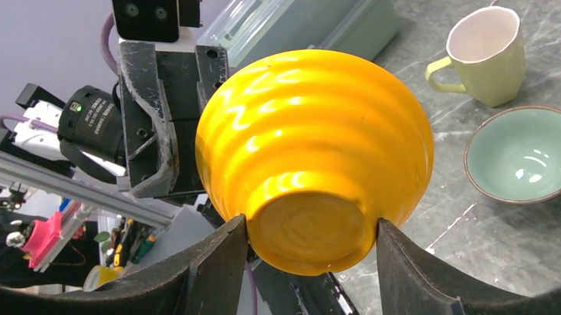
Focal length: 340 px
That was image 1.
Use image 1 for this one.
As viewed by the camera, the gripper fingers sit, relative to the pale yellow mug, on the left.
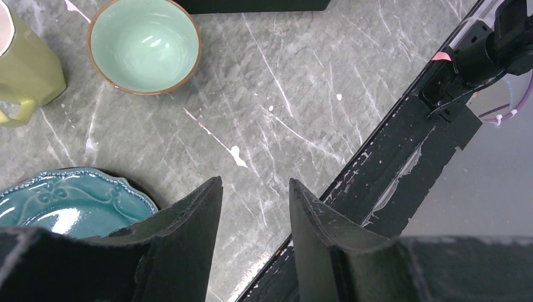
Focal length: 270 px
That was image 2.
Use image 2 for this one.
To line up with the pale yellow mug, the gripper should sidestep left.
